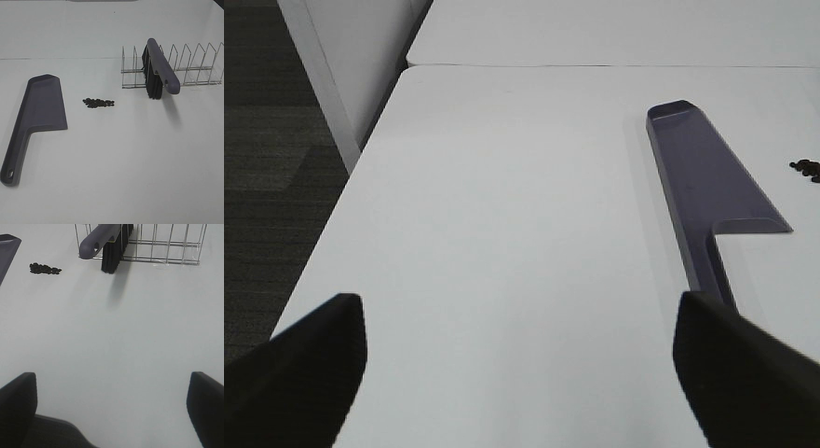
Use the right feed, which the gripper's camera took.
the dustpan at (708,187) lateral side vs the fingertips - right
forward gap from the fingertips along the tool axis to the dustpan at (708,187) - 15 inches
